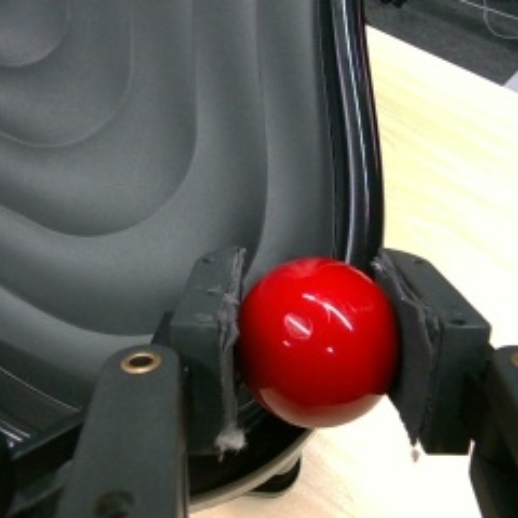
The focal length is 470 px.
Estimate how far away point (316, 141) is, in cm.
15.1
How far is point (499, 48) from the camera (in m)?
1.498
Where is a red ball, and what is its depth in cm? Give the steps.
Position in the image: (318, 342)
Endpoints: (318, 257), (318, 428)
Span in pixels = 428 − 257 = 171 px
Actual span ≈ 3.2 cm
Depth = focal length × actual span / span in pixels = 470 × 3.2 / 171 = 8.8 cm
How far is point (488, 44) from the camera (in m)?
1.512
